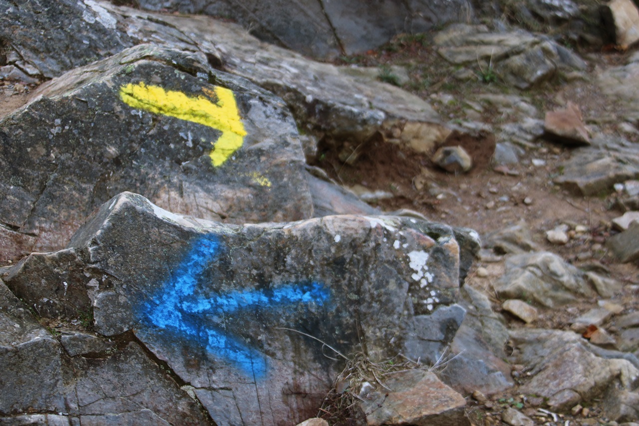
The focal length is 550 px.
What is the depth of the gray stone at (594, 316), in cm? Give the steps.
Edge pixels: (575, 318), (609, 317)
Physical size ≈ 22.3 cm
Apparent size = sqrt((609 - 575)^2 + (318 - 317)^2) = 34 px
Distance = focal length * physical size / apparent size = 550 * 22.3 / 34 = 360.7 cm
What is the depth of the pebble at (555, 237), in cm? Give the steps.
Edge pixels: (545, 235), (568, 238)
Physical size ≈ 19.4 cm
Apparent size = sqrt((568 - 545)^2 + (238 - 235)^2) = 23 px
Distance = focal length * physical size / apparent size = 550 * 19.4 / 23 = 463.9 cm
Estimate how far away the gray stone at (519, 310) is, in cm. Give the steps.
Edge pixels: (504, 300), (536, 318)
Physical size ≈ 24.7 cm
Apparent size = sqrt((536 - 504)^2 + (318 - 300)^2) = 37 px
Distance = focal length * physical size / apparent size = 550 * 24.7 / 37 = 367.2 cm
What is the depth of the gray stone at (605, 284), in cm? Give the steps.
Edge pixels: (585, 275), (621, 288)
Physical size ≈ 28.1 cm
Apparent size = sqrt((621 - 585)^2 + (288 - 275)^2) = 38 px
Distance = focal length * physical size / apparent size = 550 * 28.1 / 38 = 406.7 cm
